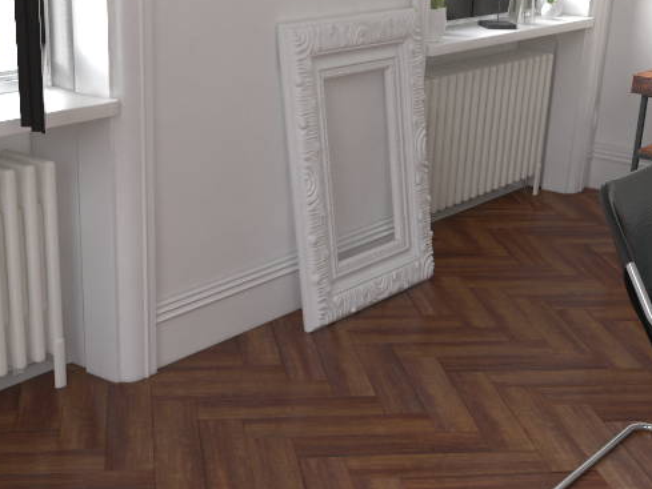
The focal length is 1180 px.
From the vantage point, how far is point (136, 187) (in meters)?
3.59

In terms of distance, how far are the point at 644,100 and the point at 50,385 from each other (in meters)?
3.08

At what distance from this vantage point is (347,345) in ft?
13.6

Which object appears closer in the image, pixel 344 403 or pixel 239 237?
pixel 344 403

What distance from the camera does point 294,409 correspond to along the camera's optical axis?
142 inches

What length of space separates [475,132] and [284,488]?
2801mm

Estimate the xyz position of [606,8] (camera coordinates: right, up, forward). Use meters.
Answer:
(1.41, 1.18, 6.08)

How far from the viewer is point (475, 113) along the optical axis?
5.52 meters

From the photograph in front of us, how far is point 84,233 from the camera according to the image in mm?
3675

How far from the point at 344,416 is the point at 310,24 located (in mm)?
1383

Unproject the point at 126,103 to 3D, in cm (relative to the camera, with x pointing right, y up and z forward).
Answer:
(-58, 41, 350)

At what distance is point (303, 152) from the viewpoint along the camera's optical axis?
4.10 m

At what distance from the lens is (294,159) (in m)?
4.11

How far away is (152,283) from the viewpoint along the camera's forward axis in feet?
12.3

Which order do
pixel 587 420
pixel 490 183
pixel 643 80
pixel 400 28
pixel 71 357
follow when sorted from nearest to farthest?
1. pixel 587 420
2. pixel 71 357
3. pixel 400 28
4. pixel 643 80
5. pixel 490 183

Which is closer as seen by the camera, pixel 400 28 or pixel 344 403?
pixel 344 403

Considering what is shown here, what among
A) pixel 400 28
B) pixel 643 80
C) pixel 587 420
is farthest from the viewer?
pixel 643 80

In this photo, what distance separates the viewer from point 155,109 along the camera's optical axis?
3.63m

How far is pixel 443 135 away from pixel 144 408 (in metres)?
2.31

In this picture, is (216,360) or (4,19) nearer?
(4,19)

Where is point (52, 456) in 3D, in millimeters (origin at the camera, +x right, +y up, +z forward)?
(-764, -591, 3262)

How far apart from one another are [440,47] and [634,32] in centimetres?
174

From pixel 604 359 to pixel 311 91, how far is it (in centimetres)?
138
